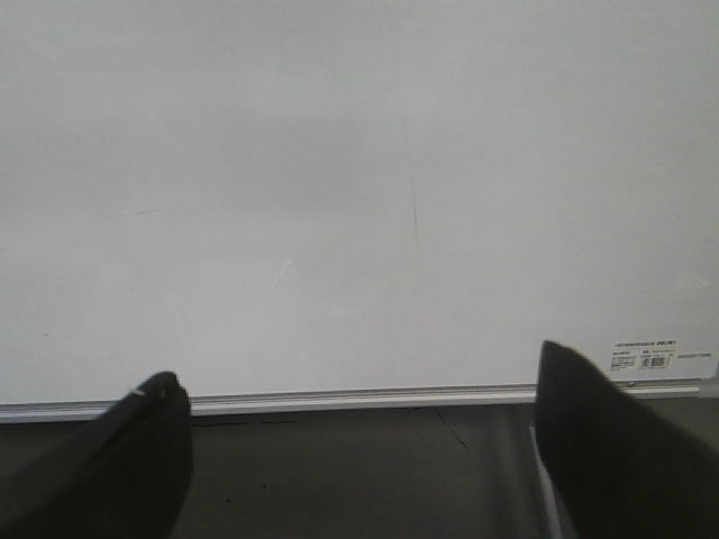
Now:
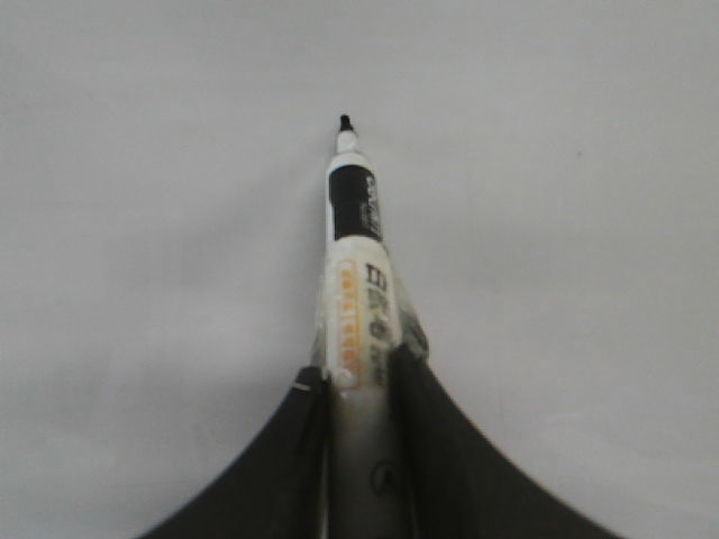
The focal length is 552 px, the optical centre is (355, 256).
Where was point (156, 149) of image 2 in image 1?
out of view
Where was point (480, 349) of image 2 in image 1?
[387, 80]
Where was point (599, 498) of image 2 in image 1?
[476, 193]
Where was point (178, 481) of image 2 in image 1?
[185, 199]
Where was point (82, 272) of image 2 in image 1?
[112, 26]
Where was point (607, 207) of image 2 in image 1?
out of view
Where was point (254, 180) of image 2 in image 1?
out of view
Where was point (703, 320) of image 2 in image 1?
[530, 46]
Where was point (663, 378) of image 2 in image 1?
[510, 96]
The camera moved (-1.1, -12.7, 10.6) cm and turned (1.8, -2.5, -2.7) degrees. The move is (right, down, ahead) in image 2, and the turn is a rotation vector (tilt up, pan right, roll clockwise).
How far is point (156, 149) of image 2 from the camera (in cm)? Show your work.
Same point in image 1: out of view, so can't triangulate
Depth by eye ≈ 18.6 cm
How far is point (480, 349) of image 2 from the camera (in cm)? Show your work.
Same point in image 1: (387, 80)
Lens distortion: small
With the camera's turn undone = (387, 80) rotated by (-1.8, 2.5, 2.7) degrees = (419, 101)
Shift in y = 101 − 349 = -248 px
Pixels from centre = 101 − 256 = -155 px
Depth = (focal length × move down − pixels from centre × move ahead) / shift = (552 × (-12.7) − (-155) × 10.6) / (-248) = (-7010.4 − (-1643)) / (-248) = -5367.4 / (-248) = 21.6 cm
